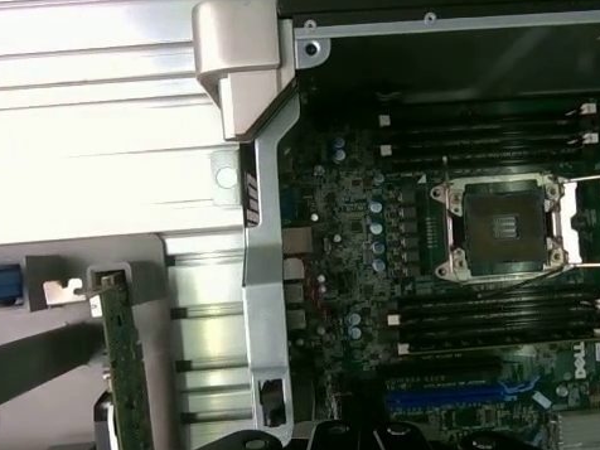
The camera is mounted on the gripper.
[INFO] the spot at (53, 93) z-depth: 0.385 metres
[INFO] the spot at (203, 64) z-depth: 0.212 metres
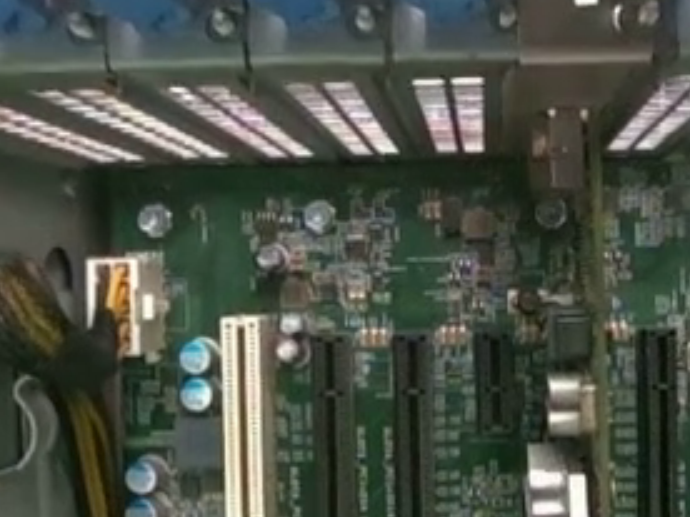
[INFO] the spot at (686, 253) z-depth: 0.239 metres
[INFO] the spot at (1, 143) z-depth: 0.209 metres
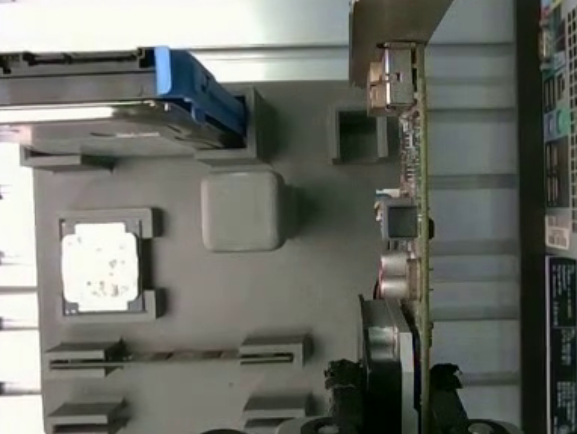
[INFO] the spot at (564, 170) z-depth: 0.293 metres
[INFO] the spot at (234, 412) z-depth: 0.360 metres
